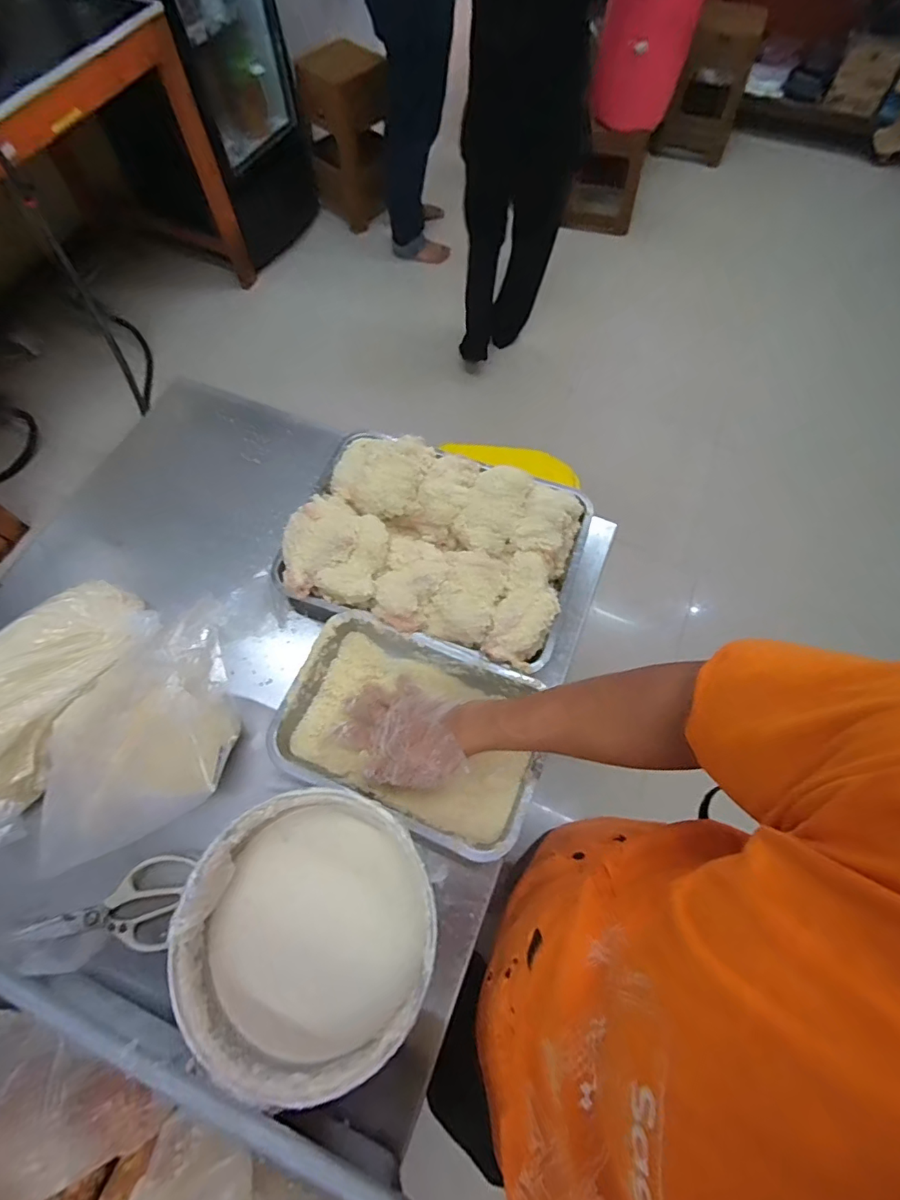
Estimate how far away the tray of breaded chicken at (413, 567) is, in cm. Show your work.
Edges: (286, 523), (562, 605)
True size ≈ 39.1 cm
Size in pixels = √((562 - 286)² + (605 - 523)²) = 288 px
Focal length ≈ 520 px
Distance = focal length · true size / size in pixels = 520 · 39.1 / 288 = 70.6 cm
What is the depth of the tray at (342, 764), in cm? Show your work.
Edges: (293, 680), (532, 794)
True size ≈ 32.3 cm
Size in pixels = √((532 - 293)² + (794 - 680)²) = 265 px
Distance = focal length · true size / size in pixels = 520 · 32.3 / 265 = 63.4 cm
